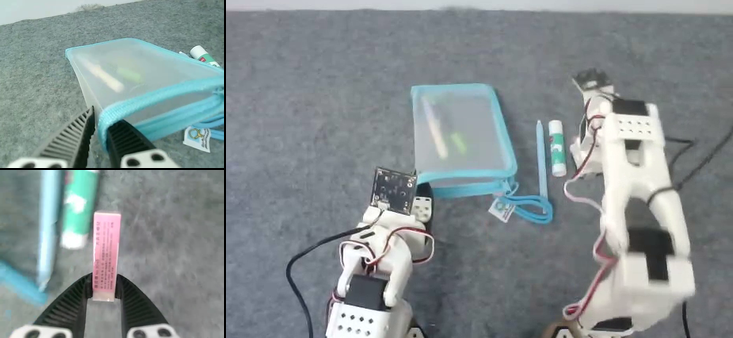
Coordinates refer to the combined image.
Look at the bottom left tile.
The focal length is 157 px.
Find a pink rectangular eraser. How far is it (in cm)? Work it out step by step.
Pixel: (105, 246)
Opposite edges: (93, 255), (117, 257)
Size in pixels = √((117 − 93)² + (257 − 255)²) = 24 px
True size ≈ 1.7 cm
Depth = focal length × true size ÷ size in pixels = 157 × 1.7 ÷ 24 = 11.1 cm
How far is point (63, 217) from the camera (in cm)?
13.6
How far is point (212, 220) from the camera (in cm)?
13.7
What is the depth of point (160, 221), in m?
0.14
